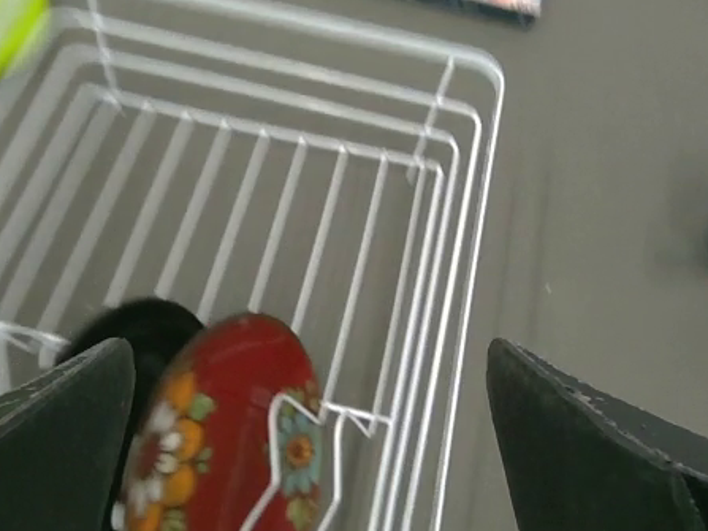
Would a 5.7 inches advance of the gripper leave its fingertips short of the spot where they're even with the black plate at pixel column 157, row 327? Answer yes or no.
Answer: No
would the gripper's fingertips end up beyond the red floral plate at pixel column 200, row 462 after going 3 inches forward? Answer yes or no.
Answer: Yes
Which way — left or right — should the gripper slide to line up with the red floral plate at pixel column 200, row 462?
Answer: left
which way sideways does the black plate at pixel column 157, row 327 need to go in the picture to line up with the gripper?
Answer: right
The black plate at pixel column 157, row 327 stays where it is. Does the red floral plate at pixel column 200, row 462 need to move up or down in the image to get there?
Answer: up
